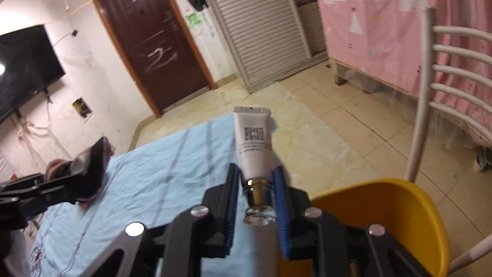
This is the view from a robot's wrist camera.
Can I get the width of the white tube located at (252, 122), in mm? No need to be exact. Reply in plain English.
The white tube located at (252, 122) has a width of 19 millimeters.
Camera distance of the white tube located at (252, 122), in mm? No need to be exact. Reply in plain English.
The distance between the lens and the white tube located at (252, 122) is 139 millimeters.
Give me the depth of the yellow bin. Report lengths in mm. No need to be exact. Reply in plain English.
The range from the camera to the yellow bin is 256 millimeters.
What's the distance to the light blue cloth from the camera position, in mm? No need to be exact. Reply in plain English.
The distance between the lens and the light blue cloth is 271 millimeters.
